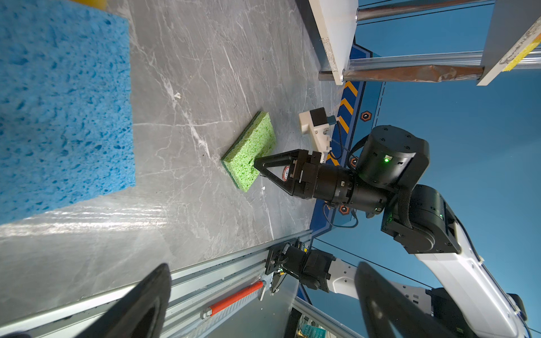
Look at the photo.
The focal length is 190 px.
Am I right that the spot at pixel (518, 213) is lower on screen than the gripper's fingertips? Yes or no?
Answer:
No.
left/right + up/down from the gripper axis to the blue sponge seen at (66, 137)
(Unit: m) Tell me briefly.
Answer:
Shift 0.122 meters to the left and 0.049 meters up.
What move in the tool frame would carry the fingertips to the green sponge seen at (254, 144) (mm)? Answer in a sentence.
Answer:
It's 11 millimeters to the left, 23 millimeters down and 232 millimeters forward in the gripper's frame.
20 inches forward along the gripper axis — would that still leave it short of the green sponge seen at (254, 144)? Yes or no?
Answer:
no
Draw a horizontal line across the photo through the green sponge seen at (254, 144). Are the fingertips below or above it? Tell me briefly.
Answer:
In the photo, the fingertips are below the green sponge seen at (254, 144).
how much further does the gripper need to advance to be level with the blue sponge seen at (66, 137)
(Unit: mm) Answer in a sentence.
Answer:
Projected onto the approach axis, the distance from the fingertips to the blue sponge seen at (66, 137) comes to 53 millimeters.
